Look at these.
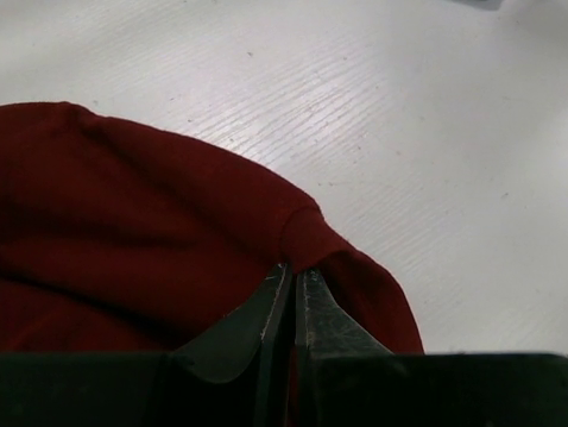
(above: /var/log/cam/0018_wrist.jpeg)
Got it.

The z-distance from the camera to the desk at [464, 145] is 31.1 centimeters.
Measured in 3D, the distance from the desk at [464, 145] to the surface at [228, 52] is 17.0 centimeters.
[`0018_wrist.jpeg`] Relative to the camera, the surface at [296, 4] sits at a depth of 32.3 centimeters.
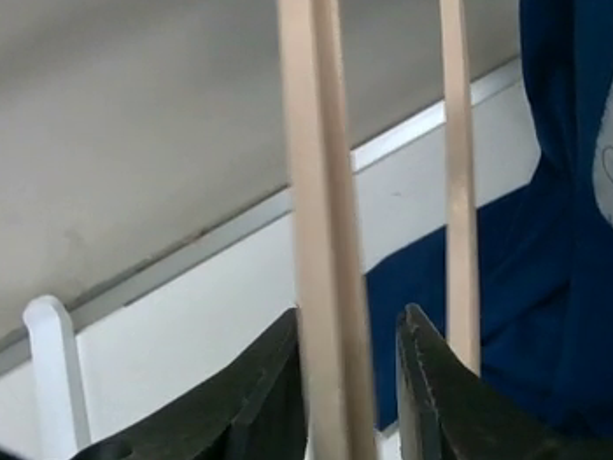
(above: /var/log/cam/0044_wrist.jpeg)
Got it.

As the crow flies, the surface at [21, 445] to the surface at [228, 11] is 38.6 centimeters.
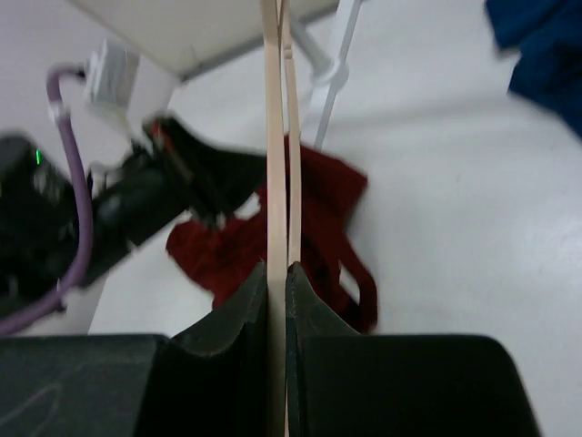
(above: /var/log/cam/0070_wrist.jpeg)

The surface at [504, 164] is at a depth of 36.7 centimeters.
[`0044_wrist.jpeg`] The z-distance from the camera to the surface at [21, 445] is 58.5 centimeters.
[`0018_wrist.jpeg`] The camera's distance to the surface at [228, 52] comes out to 30.9 centimeters.
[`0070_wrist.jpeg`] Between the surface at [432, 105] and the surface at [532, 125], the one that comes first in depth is the surface at [532, 125].
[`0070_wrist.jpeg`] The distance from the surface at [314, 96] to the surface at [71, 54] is 59.9 centimeters.
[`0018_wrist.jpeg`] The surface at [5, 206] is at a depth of 21.5 centimeters.
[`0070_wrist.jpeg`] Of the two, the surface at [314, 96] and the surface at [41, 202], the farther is the surface at [314, 96].
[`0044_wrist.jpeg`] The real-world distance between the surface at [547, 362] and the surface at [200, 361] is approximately 27.0 centimeters.
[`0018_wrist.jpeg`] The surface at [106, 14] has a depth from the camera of 30.5 centimeters.
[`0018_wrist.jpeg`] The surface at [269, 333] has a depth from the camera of 9.0 centimeters.
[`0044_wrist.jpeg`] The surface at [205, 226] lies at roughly 62.7 centimeters from the camera.
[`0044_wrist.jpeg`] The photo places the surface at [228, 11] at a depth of 46.5 centimeters.
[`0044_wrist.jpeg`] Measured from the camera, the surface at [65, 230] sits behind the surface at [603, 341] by 15.4 centimeters.
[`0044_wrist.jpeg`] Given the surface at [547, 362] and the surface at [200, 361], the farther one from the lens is the surface at [200, 361].
